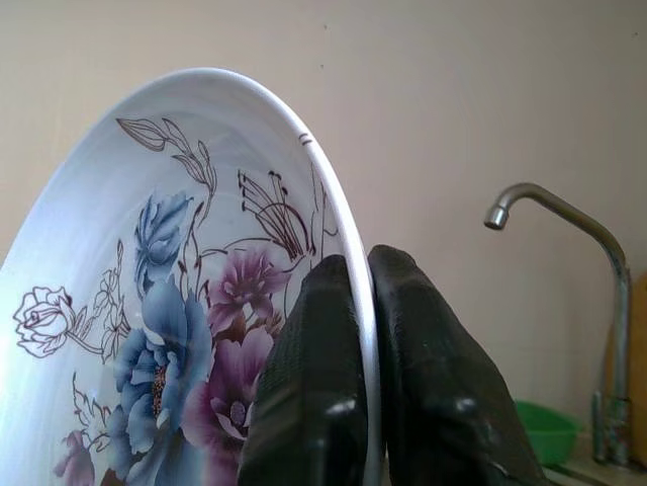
Estimate the distance from the camera to the surface at x=106, y=333. Answer: Around 17.5 cm
Estimate how far the plate @ x=182, y=304 lies from the surface at x=244, y=292 in the physical scene. Answer: Around 3.4 cm
What is the depth value of the plate @ x=182, y=304? Answer: Around 15.5 cm
From the camera, how far is the surface at x=204, y=126? Answer: Around 14.5 cm
How far does the surface at x=204, y=126 sit from the surface at x=174, y=173? Answer: Around 3.0 cm
Depth check: is the surface at x=588, y=452 in front of the surface at x=152, y=177 from the camera's point of view? Return a boolean. Answer: False
How far is the surface at x=426, y=299 from the surface at x=106, y=333? Answer: Around 15.6 cm
What's the spatial distance between the surface at x=152, y=177 and the surface at x=588, y=452? Answer: Around 63.7 cm
